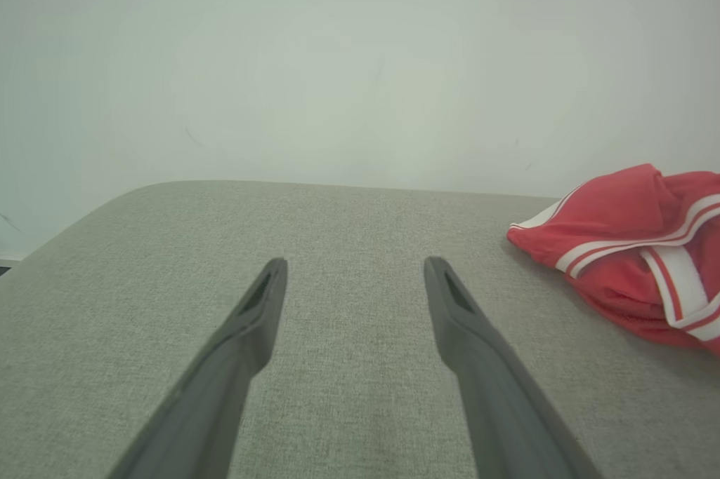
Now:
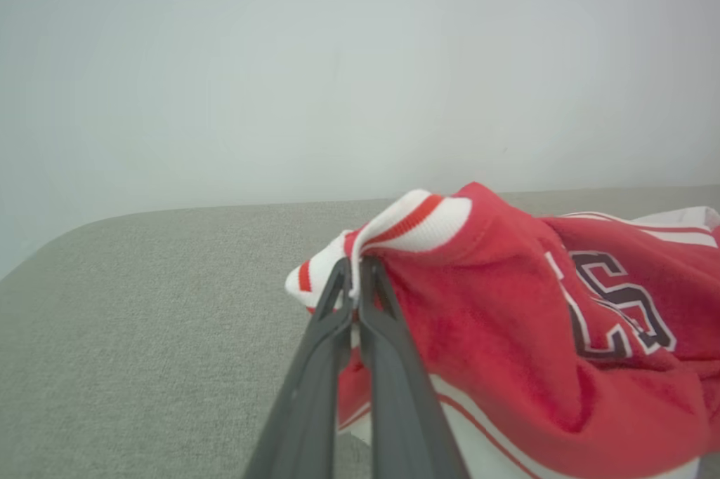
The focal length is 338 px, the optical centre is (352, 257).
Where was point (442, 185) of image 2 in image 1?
[469, 188]
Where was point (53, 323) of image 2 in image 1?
[126, 246]
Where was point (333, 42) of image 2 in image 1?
[380, 48]
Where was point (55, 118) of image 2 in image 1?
[137, 95]
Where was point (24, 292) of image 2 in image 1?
[103, 224]
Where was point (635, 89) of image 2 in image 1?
[667, 112]
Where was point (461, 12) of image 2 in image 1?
[500, 29]
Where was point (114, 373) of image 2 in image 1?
[172, 281]
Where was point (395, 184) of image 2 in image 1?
[424, 182]
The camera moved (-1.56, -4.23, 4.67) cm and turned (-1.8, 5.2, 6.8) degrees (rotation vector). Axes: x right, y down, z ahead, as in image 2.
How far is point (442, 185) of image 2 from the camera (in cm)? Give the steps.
Match in image 1: (469, 188)
Lens distortion: small
With the camera's turn undone = (469, 188) rotated by (1.8, -5.2, -6.8) degrees = (427, 167)
Shift in y = 167 − 185 = -18 px
Pixels from centre = 167 − 257 = -90 px
Depth = (focal length × move down − pixels from centre × move ahead) ÷ shift = (338 × (-4.23) − (-90) × 4.67) ÷ (-18) = (-1429.74 − (-420.3)) ÷ (-18) = -1009.44 ÷ (-18) = 56.1 cm
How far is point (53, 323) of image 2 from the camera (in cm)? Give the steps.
Match in image 1: (126, 246)
Lens distortion: too large to triangulate
Depth ≈ 24.2 cm
